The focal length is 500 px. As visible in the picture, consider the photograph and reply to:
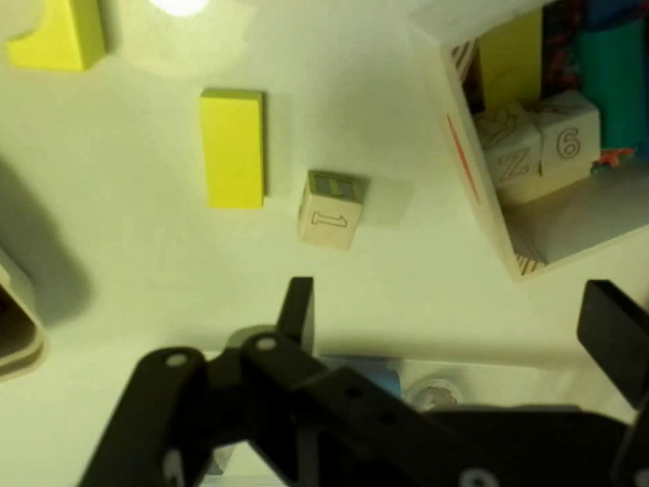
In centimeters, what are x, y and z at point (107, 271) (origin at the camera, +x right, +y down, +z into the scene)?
(-13.1, 1.7, 30.8)

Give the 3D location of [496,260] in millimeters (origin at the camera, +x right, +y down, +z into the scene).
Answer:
(113, 11, 320)

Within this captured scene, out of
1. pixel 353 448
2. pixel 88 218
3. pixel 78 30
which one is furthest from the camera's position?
pixel 88 218

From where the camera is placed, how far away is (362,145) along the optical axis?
0.890 ft

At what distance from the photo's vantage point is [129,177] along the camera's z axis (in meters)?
0.276

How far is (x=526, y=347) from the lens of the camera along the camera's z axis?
14.45 inches

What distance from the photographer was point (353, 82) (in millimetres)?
253

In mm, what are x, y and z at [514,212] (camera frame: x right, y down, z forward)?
(99, -16, 253)

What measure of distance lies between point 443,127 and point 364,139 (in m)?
0.044

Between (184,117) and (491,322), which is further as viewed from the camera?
(491,322)

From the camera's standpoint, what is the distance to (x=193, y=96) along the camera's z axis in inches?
9.94

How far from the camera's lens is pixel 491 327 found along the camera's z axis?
353 millimetres

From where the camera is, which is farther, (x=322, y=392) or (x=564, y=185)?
(x=564, y=185)

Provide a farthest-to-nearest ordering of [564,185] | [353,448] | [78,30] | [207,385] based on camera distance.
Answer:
[564,185]
[78,30]
[207,385]
[353,448]

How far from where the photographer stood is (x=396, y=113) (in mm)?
262

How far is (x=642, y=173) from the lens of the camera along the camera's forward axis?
244 millimetres

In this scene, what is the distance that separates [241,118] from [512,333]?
247 mm

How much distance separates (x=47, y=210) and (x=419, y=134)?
21.0cm

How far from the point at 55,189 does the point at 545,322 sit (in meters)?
0.328

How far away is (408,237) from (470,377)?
144 millimetres

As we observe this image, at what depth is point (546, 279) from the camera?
331 millimetres

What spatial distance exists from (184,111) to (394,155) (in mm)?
113

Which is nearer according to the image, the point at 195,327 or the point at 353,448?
the point at 353,448
